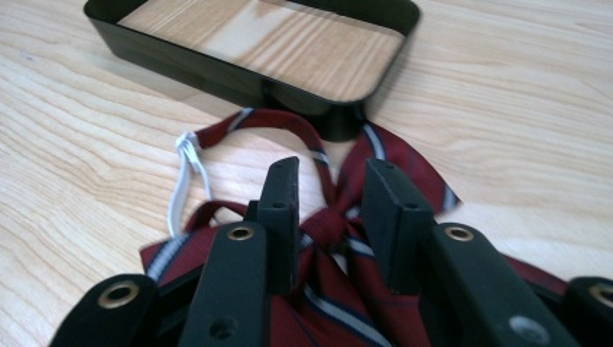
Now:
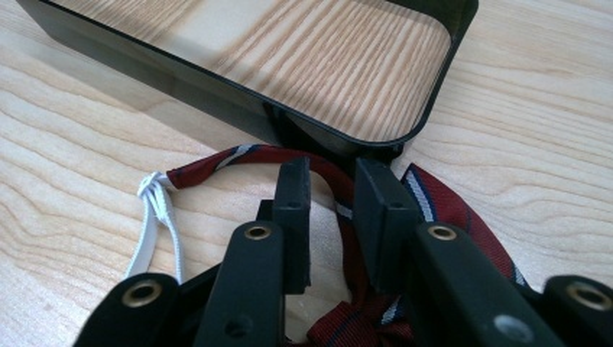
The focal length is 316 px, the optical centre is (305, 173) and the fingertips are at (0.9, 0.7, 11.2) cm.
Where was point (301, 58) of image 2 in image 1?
[296, 60]
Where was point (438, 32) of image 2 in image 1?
[398, 40]
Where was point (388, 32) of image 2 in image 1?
[361, 41]
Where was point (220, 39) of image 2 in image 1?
[237, 49]
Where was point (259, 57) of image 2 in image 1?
[266, 60]
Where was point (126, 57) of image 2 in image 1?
[168, 65]
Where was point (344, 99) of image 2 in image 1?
[327, 85]
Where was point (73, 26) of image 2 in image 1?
[131, 46]
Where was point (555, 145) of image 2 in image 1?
[491, 111]
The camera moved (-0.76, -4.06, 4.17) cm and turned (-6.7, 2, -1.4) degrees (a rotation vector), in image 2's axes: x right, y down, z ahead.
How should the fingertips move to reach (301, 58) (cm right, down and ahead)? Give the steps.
Same point in image 1: (296, 60)
Lens distortion: small
With the camera's turn undone = (296, 60) rotated by (6.7, -2, 1.4) degrees = (288, 16)
Parallax in y = 16 - 58 = -42 px
Pixels from centre = 16 - 173 = -157 px
Depth = (focal length * move down - pixels from centre * move ahead) / parallax = (316 * (-4.06) - (-157) * 4.17) / (-42) = (-1282.96 - (-654.69)) / (-42) = -628.27 / (-42) = 15.0 cm
Right of the camera = (x - centre x) * depth / focal length = (301 - 305) * 15.0 / 316 = -0.2 cm
Down from the camera = (y - centre y) * depth / focal length = (58 - 173) * 15.0 / 316 = -5.5 cm
Offset = (right, down, depth) - fingertips = (-0.2, -5.5, 15.0) - (0.9, 0.7, 11.2) = (-1.1, -6.2, 3.8) cm
Between the fingers? no
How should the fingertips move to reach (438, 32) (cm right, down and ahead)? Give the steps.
Same point in image 1: (398, 40)
Lens distortion: small
With the camera's turn undone = (398, 40) rotated by (6.7, -2, 1.4) degrees = (395, -2)
Parallax in x = 395 - 438 = -43 px
Pixels from centre = 395 - 305 = 90 px
Depth = (focal length * move right - pixels from centre * move ahead) / parallax = (316 * (-0.76) - 90 * 4.17) / (-43) = (-240.16 - 375.3) / (-43) = -615.46 / (-43) = 14.3 cm
Right of the camera = (x - centre x) * depth / focal length = (438 - 305) * 14.3 / 316 = 6.0 cm
Down from the camera = (y - centre y) * depth / focal length = (32 - 173) * 14.3 / 316 = -6.4 cm
Offset = (right, down, depth) - fingertips = (6.0, -6.4, 14.3) - (0.9, 0.7, 11.2) = (5.1, -7.1, 3.1) cm
Between the fingers? no
